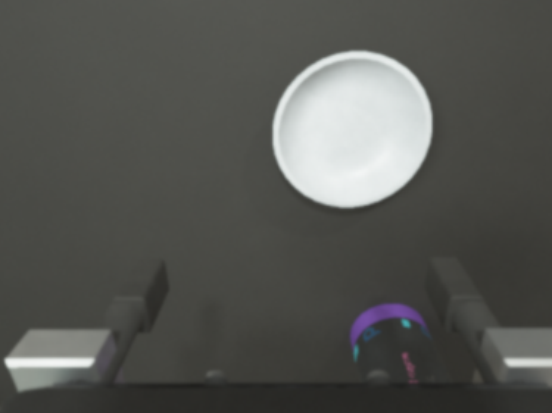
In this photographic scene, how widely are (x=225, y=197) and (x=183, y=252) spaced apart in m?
0.055

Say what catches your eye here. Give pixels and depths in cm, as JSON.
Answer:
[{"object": "bowl", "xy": [352, 128], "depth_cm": 24.8}]

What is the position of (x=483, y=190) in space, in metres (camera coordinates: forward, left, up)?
(0.270, -0.143, 0.011)

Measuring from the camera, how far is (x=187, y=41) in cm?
23.0

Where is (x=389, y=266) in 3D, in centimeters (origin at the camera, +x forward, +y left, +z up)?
(29.8, -8.5, -4.5)

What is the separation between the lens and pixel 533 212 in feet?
0.911

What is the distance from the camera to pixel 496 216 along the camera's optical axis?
0.279 meters

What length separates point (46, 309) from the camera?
315 millimetres

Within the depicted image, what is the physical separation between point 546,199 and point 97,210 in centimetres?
31.2

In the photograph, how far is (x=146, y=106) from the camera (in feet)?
0.808

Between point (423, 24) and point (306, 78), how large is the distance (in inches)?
3.01

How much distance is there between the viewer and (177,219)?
28.1cm

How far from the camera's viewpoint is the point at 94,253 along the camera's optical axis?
0.961 ft

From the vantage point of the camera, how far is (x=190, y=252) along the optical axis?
0.959ft
